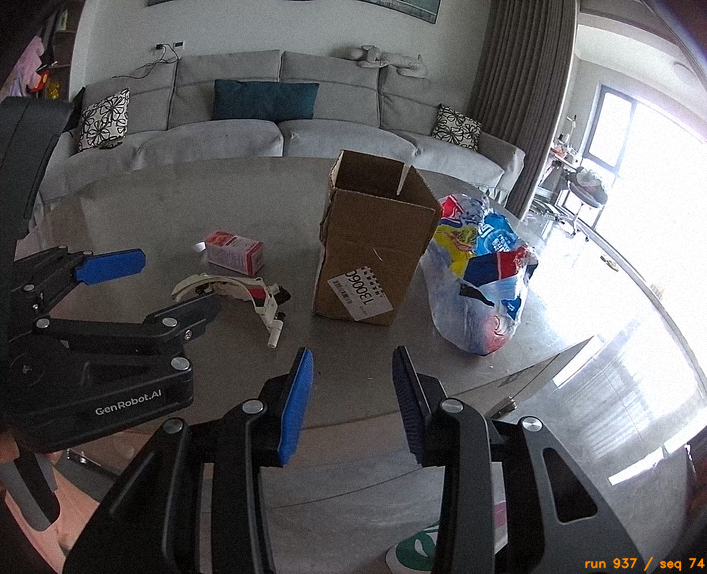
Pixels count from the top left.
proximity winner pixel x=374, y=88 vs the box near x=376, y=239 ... the box near x=376, y=239
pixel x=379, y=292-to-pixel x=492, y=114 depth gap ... 162.3 cm
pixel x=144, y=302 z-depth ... 22.3 cm
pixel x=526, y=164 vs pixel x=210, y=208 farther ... pixel x=526, y=164
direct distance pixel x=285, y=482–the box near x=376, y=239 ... 53.1 cm
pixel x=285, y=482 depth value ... 44.8 cm
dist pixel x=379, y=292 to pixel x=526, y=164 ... 224.7 cm
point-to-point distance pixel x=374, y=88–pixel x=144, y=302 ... 208.9 cm
